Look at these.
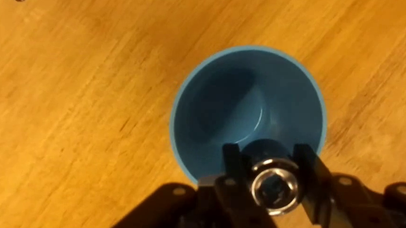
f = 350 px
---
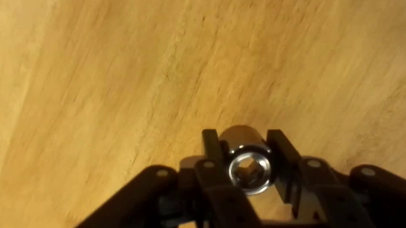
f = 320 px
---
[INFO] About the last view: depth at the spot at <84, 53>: 8.2 inches
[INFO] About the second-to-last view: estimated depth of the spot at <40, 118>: 9.7 inches
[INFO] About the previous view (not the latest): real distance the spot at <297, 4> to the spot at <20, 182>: 9.2 inches
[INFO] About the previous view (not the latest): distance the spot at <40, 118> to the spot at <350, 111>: 8.8 inches
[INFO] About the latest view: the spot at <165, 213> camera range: 4.6 inches
